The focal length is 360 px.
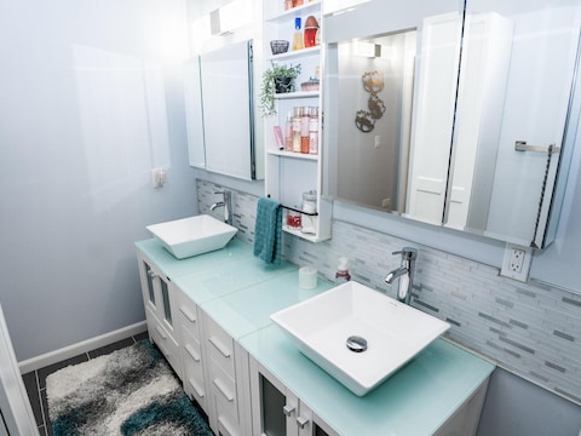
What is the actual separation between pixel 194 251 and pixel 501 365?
158 cm

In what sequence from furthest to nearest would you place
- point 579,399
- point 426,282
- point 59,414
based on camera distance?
point 59,414, point 426,282, point 579,399

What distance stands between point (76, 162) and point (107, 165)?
0.17m

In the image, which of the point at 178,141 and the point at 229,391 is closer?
the point at 229,391

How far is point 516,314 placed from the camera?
1151 millimetres

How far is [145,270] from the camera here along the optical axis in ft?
7.56

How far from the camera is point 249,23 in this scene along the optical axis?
2.00 meters

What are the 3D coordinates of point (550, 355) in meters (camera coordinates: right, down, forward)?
(0.77, 0.41, 1.10)

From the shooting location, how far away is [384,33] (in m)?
1.29

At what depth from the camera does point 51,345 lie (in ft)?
7.77

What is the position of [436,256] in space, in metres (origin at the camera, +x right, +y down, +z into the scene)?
(0.52, 0.14, 1.33)

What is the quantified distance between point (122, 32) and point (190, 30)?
0.45m

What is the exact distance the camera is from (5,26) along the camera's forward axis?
1887 mm

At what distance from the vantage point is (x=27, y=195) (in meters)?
2.11

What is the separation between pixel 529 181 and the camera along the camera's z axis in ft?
3.38

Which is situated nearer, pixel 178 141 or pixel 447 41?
pixel 447 41

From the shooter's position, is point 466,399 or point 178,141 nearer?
point 466,399

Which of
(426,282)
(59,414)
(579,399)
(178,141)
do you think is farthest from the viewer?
(178,141)

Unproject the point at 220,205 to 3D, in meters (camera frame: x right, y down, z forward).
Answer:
(-0.46, -0.08, 2.39)

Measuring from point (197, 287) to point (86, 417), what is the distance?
0.98 metres

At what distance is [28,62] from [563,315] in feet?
8.75

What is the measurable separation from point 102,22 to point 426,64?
6.42 feet

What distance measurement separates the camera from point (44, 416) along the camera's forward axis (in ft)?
6.39
